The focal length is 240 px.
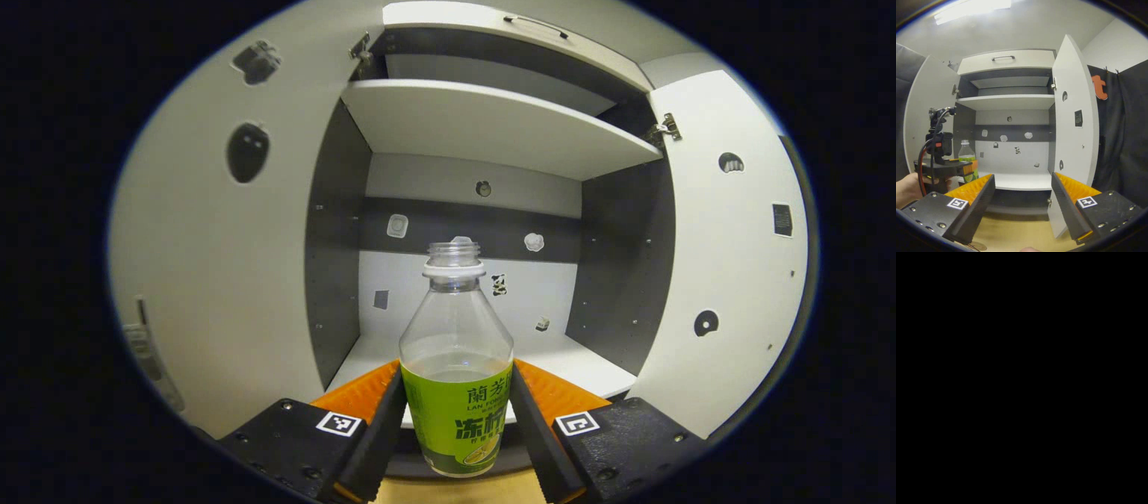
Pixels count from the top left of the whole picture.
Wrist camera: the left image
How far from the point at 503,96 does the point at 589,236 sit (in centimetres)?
40.2

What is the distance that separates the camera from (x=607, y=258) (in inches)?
16.22

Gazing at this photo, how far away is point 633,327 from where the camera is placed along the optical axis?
0.306m

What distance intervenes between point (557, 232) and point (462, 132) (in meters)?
0.327

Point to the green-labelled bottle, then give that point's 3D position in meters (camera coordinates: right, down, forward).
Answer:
[456,371], at (0.003, 0.062, 0.096)

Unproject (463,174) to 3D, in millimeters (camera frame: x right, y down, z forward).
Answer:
(32, -184, 473)

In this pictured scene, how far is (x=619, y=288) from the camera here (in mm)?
366

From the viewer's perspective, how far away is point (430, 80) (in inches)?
8.73

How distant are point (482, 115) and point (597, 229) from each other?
0.369 meters

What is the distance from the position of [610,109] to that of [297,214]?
0.626 meters

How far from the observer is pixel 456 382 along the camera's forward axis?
0.309ft

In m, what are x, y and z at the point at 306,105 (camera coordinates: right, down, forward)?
(-0.119, -0.138, 0.133)

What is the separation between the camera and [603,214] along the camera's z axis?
1.434 feet

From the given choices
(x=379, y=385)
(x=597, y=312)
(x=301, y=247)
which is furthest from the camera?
(x=597, y=312)

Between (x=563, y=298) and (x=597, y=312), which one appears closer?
(x=597, y=312)

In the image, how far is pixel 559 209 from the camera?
1.659 ft

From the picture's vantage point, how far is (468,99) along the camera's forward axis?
0.245m

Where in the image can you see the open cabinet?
(497,126)

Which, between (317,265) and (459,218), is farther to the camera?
(459,218)
